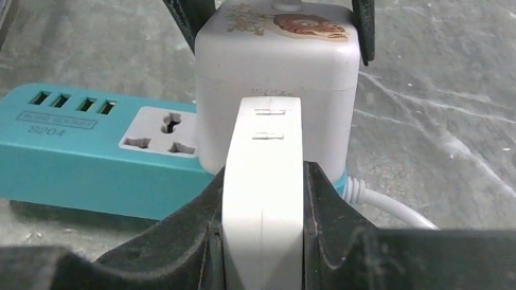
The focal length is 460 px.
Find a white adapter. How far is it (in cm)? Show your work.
Pixel: (278, 49)
Edges: (196, 81), (355, 93)
Apparent span = √((355 - 196)² + (93 - 81)²) = 159 px
Actual span ≈ 5.6 cm
Distance = focal length · actual span / apparent span = 460 · 5.6 / 159 = 16.2 cm
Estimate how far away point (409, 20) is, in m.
0.32
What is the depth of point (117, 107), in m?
0.21
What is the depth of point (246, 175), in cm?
9.8
